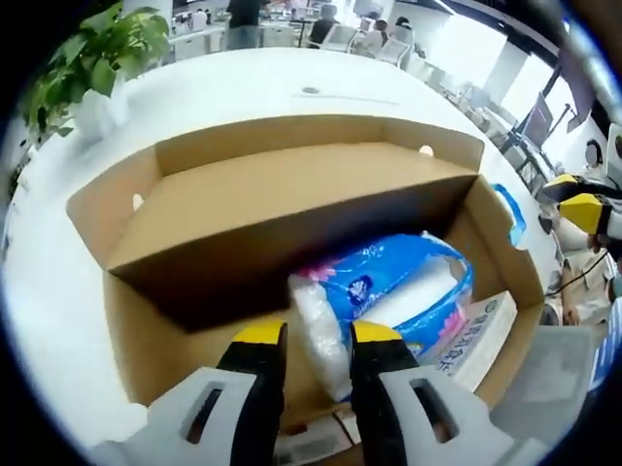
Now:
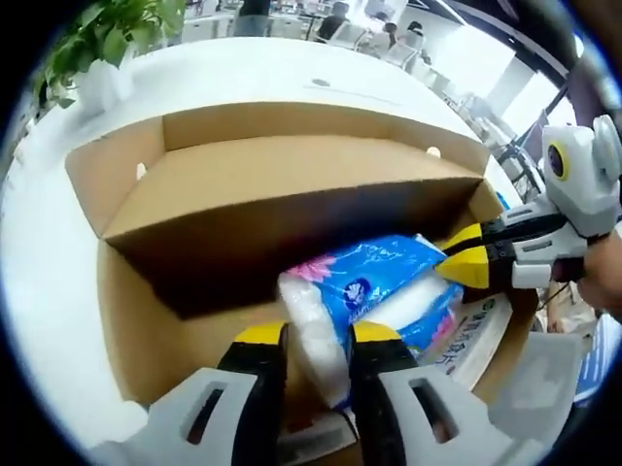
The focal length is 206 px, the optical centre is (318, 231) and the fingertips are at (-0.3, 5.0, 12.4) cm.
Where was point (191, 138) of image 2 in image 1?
[186, 162]
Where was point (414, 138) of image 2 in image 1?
[406, 139]
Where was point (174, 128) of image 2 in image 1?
[168, 155]
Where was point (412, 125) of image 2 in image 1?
[403, 126]
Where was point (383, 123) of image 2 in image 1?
[374, 127]
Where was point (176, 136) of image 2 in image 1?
[170, 162]
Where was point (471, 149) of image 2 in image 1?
[464, 144]
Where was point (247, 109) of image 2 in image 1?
[238, 128]
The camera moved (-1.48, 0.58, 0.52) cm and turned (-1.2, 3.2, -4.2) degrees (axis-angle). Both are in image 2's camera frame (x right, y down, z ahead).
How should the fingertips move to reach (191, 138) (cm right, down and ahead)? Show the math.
Match in image 1: (186, 162)
Lens distortion: too large to triangulate
Depth ≈ 16.0 cm
Right of the camera ≈ -12.6 cm
Down from the camera ≈ -9.2 cm
From the fingertips = (right, down, depth) - fingertips = (-12.6, -9.2, 16.0) - (-0.3, 5.0, 12.4) = (-12.3, -14.2, 3.6) cm
Between the fingers? no
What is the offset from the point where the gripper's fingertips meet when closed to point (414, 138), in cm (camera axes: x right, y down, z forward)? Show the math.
Match in image 1: (406, 139)
Lens distortion: too large to triangulate
Depth ≈ 23.5 cm
Right of the camera ≈ 12.9 cm
Down from the camera ≈ -12.5 cm
From the fingertips = (right, down, depth) - fingertips = (12.9, -12.5, 23.5) - (-0.3, 5.0, 12.4) = (13.2, -17.5, 11.1) cm
Between the fingers? no
